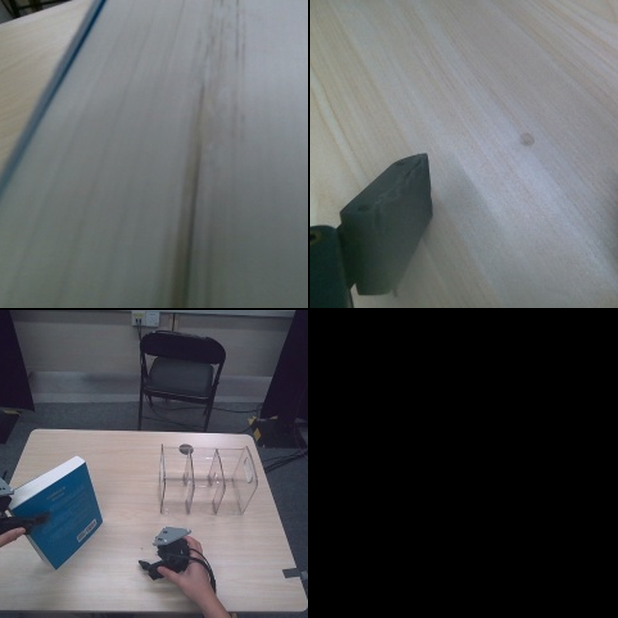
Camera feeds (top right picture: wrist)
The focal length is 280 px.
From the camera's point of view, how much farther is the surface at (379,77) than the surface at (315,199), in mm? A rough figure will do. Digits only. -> 29
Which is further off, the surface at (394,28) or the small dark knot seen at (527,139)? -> surface at (394,28)
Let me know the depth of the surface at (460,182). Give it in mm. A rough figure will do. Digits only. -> 112
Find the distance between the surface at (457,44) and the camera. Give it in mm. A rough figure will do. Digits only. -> 152
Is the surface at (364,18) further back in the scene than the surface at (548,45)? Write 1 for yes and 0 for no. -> 1
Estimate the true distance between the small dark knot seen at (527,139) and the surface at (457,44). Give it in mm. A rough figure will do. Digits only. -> 70
